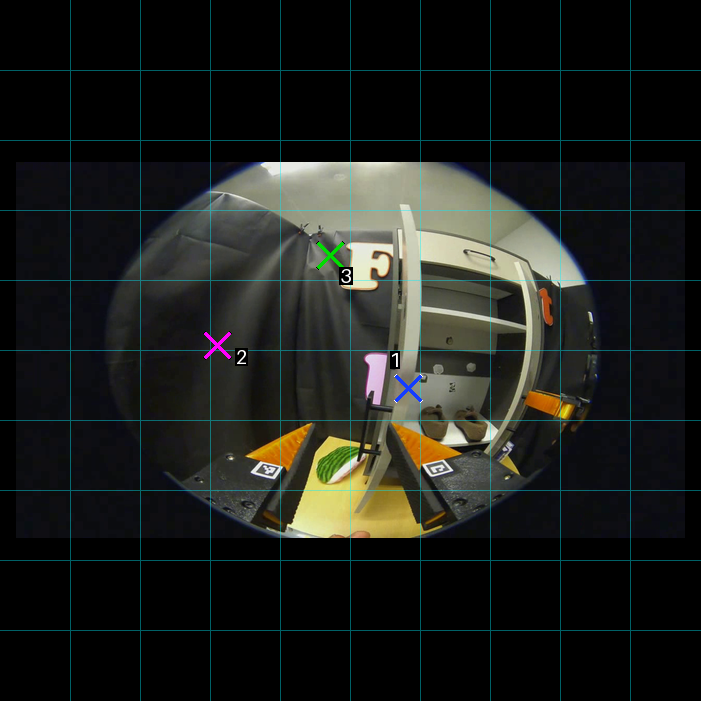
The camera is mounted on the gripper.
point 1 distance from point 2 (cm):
54
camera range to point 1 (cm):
18
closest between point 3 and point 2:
point 2
